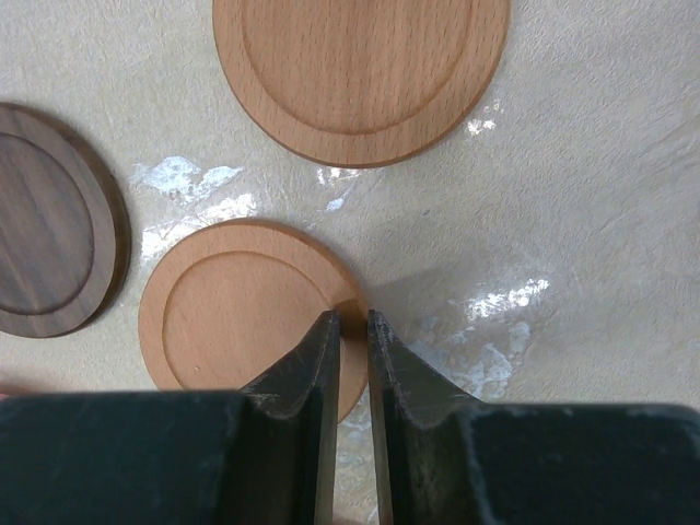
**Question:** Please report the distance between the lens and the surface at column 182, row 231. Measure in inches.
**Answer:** 6.3 inches

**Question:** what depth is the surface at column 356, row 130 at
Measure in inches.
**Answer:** 5.4 inches

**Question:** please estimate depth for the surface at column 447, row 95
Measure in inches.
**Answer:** 5.1 inches

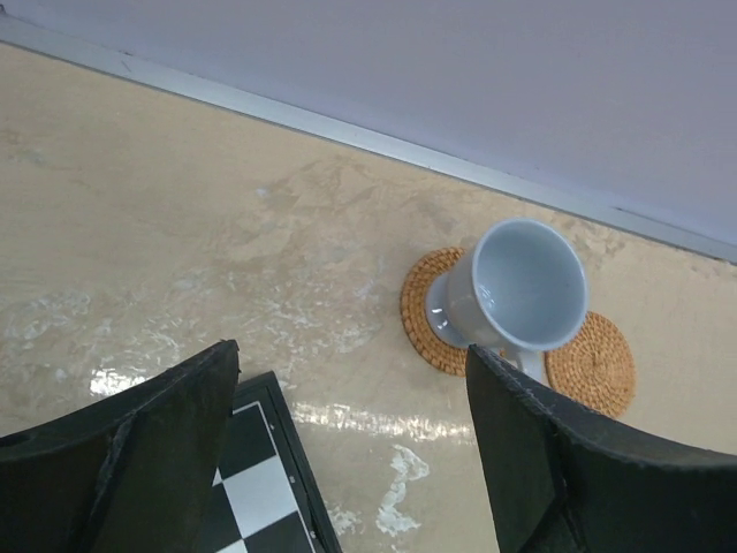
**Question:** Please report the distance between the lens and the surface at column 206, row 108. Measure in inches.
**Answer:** 13.8 inches

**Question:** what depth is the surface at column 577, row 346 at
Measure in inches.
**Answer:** 15.8 inches

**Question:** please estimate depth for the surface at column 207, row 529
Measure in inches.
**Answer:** 10.2 inches

